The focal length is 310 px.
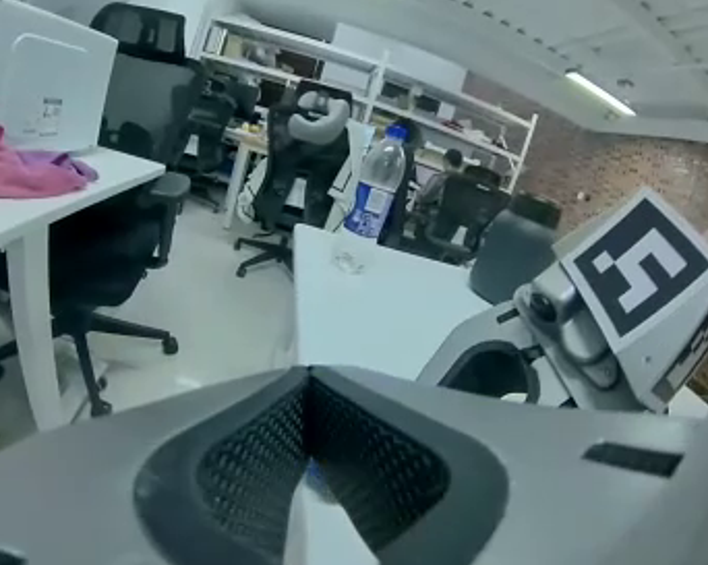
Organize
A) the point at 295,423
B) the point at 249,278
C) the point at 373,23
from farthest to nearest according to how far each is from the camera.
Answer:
the point at 373,23 → the point at 249,278 → the point at 295,423

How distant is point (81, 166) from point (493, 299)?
76.6cm

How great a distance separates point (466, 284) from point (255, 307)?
48.31 inches

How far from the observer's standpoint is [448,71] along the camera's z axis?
3.518m

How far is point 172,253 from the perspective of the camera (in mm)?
1721

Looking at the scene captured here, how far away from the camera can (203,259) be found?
1.807 m

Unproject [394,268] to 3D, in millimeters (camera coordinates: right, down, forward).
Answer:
(77, -27, 603)

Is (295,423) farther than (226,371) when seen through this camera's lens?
No

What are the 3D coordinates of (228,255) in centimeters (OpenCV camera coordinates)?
(-83.5, -16.0, 198.6)

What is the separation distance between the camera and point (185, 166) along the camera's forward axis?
2192 millimetres

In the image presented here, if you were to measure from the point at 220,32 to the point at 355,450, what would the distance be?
12.630 ft

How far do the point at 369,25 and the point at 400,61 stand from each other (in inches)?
24.36

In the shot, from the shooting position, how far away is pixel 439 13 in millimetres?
2674

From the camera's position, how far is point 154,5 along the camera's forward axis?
127.6 centimetres

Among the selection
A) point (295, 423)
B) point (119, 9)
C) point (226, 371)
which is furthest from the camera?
point (226, 371)

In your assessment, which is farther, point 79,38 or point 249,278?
point 249,278

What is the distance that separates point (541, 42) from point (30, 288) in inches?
186.93

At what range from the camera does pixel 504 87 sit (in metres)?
3.681

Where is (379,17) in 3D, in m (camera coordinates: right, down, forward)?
(0.439, -3.129, 2.920)

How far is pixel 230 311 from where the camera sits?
4.932ft

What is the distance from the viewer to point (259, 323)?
5.009 ft

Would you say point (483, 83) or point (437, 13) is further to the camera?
point (483, 83)

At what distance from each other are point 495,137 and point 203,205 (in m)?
3.720
